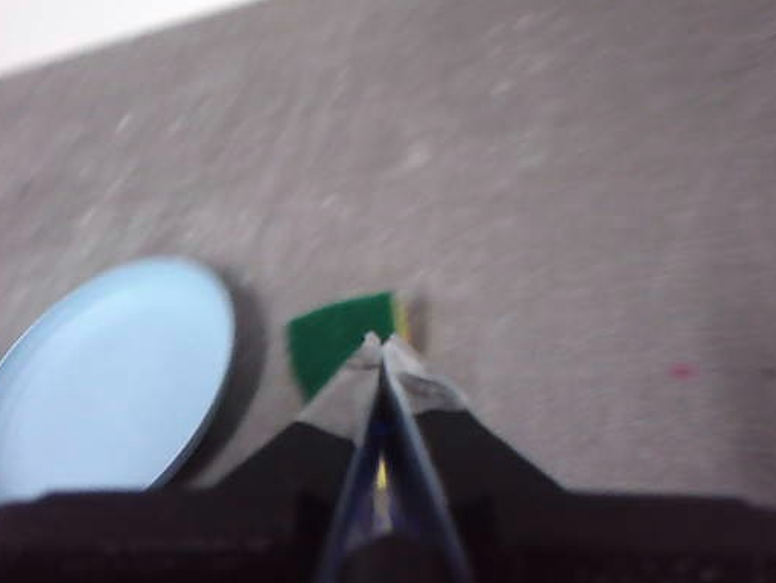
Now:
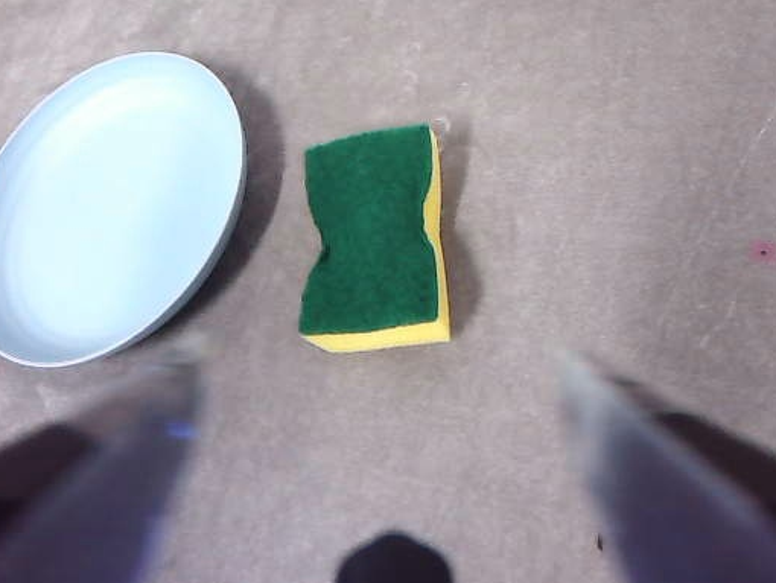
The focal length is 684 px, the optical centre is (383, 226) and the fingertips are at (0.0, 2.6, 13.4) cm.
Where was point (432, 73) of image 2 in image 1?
[392, 260]
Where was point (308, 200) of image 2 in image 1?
[290, 367]
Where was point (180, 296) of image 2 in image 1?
[172, 461]
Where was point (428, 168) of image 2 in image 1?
[394, 323]
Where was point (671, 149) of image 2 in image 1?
[592, 299]
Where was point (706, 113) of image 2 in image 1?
[615, 269]
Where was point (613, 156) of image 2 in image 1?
[546, 308]
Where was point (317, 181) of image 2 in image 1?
[297, 348]
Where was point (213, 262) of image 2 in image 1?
[204, 429]
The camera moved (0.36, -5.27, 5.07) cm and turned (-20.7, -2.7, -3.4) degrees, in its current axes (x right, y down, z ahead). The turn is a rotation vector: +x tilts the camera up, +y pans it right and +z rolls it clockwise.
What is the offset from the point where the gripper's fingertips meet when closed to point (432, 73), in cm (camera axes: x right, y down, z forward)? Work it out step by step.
Match in image 1: (392, 260)
Lens distortion: small
Without the rotation = (392, 260) rotated by (20.7, 2.7, 3.4) degrees = (431, 7)
Disparity in y = 7 - 73 = -66 px
Pixels from centre = 7 - 226 = -219 px
Depth = (focal length * move down - pixels from centre * move ahead) / disparity = (684 * (-5.27) - (-219) * 5.07) / (-66) = (-3604.68 - (-1110.33)) / (-66) = -2494.35 / (-66) = 37.8 cm
Right of the camera = (x - centre x) * depth / focal length = (432 - 383) * 37.8 / 684 = 2.7 cm
Down from the camera = (y - centre y) * depth / focal length = (73 - 226) * 37.8 / 684 = -8.5 cm
Offset = (right, down, depth) - fingertips = (2.7, -8.5, 37.8) - (0.0, 2.6, 13.4) = (2.7, -11.1, 24.4) cm
Would closing now pinch that exact spot? no
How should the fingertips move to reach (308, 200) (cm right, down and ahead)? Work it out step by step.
Match in image 1: (290, 367)
Lens distortion: small
Without the rotation = (290, 367) rotated by (20.7, 2.7, 3.4) degrees = (323, 112)
Disparity in y = 112 - 200 = -88 px
Pixels from centre = 112 - 226 = -114 px
Depth = (focal length * move down - pixels from centre * move ahead) / disparity = (684 * (-5.27) - (-114) * 5.07) / (-88) = (-3604.68 - (-577.98)) / (-88) = -3026.7 / (-88) = 34.4 cm
Right of the camera = (x - centre x) * depth / focal length = (308 - 383) * 34.4 / 684 = -3.8 cm
Down from the camera = (y - centre y) * depth / focal length = (200 - 226) * 34.4 / 684 = -1.3 cm
Offset = (right, down, depth) - fingertips = (-3.8, -1.3, 34.4) - (0.0, 2.6, 13.4) = (-3.8, -3.9, 21.0) cm
Would closing now pinch that exact spot? no
